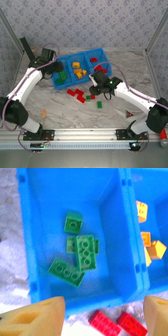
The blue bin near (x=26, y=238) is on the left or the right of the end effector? Left
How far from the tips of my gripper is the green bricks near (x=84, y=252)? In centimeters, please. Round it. 17 centimeters
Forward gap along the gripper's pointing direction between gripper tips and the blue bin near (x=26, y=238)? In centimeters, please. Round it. 9 centimeters
